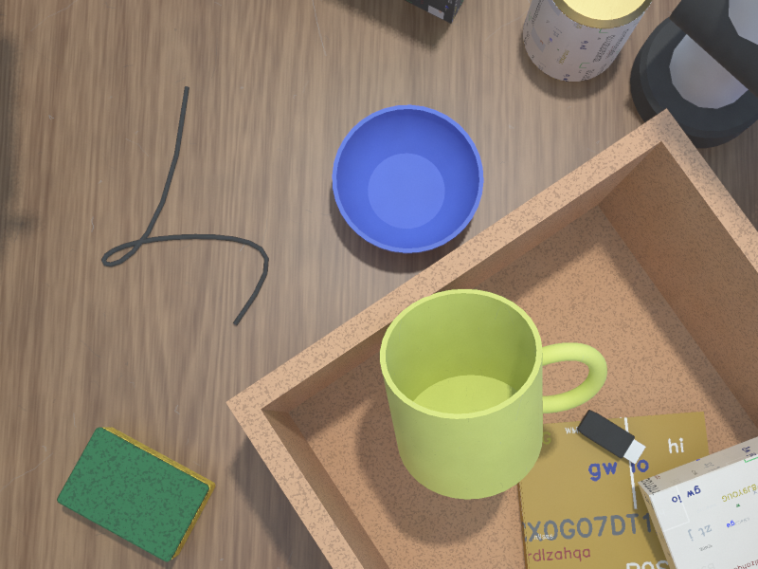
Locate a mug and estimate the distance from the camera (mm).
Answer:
(470,375), 608 mm

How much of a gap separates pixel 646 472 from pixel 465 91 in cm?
30.7

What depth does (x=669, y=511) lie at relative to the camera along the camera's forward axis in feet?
2.11

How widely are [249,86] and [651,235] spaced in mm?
314

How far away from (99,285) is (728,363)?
45.1cm

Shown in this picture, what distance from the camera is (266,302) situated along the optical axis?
72.3cm

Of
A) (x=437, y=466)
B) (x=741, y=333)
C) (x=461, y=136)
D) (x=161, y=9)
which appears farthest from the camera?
(x=161, y=9)

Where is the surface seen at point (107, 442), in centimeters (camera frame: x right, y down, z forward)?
(-18.6, 10.8, 67.7)

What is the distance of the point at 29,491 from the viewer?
704 millimetres

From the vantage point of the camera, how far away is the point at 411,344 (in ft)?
1.86

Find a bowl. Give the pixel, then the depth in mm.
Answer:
(407,178), 732 mm

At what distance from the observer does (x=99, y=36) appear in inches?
29.58

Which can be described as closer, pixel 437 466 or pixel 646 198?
pixel 437 466

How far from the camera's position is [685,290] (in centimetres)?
67.3

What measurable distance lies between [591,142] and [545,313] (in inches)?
5.28

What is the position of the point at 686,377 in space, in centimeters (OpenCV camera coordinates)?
(22.1, 6.7, 71.2)

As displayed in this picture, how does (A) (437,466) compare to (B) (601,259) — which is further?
(B) (601,259)

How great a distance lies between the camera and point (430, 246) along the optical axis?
685mm

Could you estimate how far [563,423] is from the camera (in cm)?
69.4
